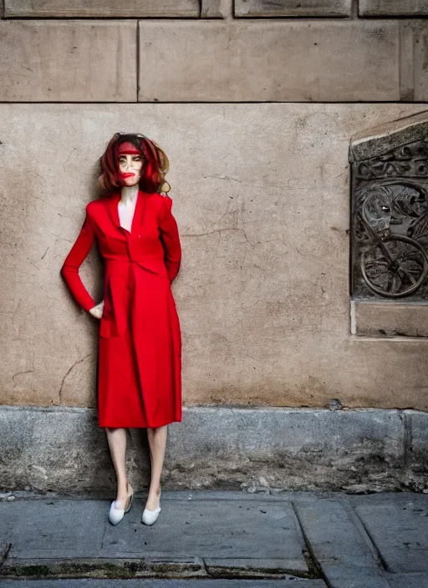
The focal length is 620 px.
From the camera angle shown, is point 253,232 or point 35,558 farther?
point 253,232

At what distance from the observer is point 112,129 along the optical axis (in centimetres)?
400

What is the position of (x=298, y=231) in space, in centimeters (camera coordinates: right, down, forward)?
(56, -41, 408)

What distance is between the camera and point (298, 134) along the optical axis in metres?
4.04

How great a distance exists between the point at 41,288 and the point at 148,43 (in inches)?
68.1

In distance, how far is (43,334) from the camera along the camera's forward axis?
4090mm

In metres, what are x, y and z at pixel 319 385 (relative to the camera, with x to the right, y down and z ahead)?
(0.70, 0.61, 4.12)

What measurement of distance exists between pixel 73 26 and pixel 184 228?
147 cm

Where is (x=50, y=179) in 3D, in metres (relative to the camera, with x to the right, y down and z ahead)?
(-1.07, -0.74, 4.05)

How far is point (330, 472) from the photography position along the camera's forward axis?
4090 millimetres

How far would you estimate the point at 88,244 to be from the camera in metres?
3.94

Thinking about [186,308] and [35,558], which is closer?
[35,558]

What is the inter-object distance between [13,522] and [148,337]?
4.37ft

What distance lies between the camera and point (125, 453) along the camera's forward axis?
405cm

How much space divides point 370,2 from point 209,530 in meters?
3.40

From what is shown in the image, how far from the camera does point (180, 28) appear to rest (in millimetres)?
3977

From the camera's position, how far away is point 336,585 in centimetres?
302

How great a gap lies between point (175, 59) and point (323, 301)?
72.5 inches

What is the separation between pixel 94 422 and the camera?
407cm

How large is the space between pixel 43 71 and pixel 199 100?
3.37ft
